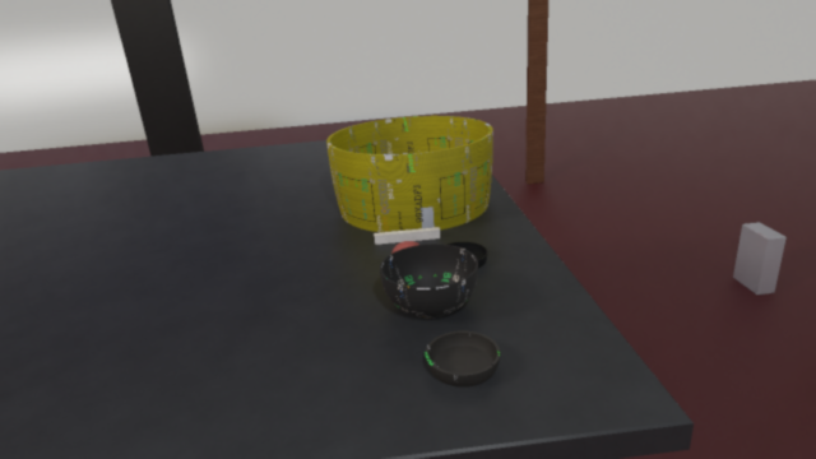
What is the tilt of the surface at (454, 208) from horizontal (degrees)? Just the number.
84
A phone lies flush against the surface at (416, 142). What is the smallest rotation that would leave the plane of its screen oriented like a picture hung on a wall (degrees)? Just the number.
2
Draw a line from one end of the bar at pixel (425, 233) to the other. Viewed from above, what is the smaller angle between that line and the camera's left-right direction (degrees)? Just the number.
4
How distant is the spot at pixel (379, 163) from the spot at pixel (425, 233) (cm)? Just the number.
12
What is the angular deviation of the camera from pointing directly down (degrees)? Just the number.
67
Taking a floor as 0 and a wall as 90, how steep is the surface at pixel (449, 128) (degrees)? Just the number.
89
